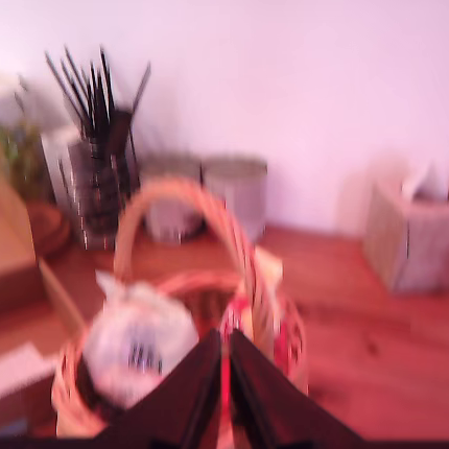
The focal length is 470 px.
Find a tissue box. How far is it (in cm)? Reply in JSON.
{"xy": [417, 244], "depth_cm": 58.3}
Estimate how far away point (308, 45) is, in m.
0.641
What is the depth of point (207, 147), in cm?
77.7
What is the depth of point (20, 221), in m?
0.632
